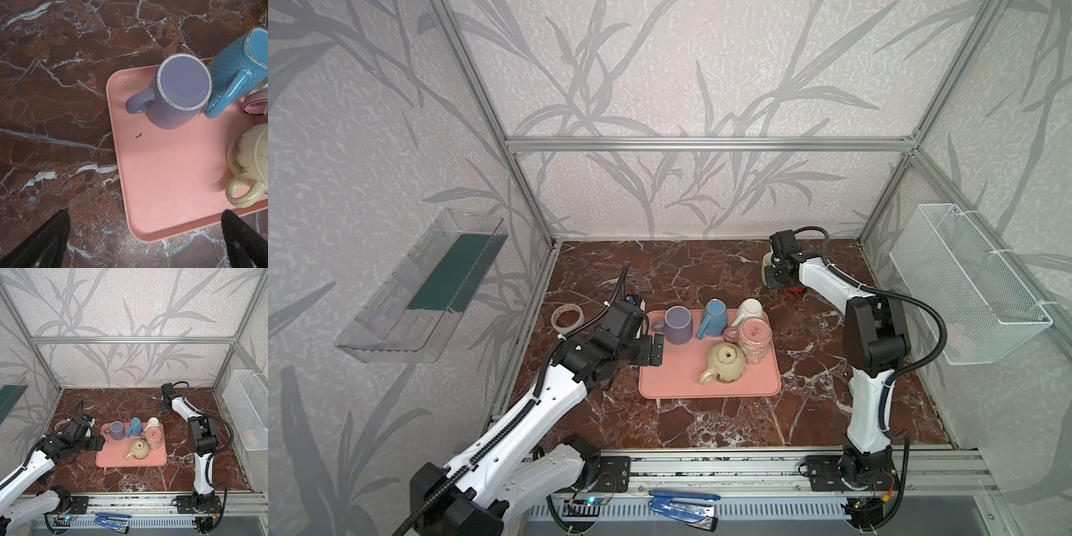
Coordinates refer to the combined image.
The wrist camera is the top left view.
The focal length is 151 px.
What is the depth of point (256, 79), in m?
0.207
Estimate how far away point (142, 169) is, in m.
0.254
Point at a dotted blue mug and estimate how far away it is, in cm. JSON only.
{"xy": [242, 60], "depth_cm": 19.4}
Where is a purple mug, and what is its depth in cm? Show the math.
Pixel: (177, 93)
Edge pixels: (154, 77), (195, 115)
Size in pixels = √((195 - 154)² + (115 - 77)²) = 56 px
Physical size ≈ 7.1 cm
Depth = focal length · physical size / size in pixels = 151 · 7.1 / 56 = 19.1 cm
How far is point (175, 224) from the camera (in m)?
0.247
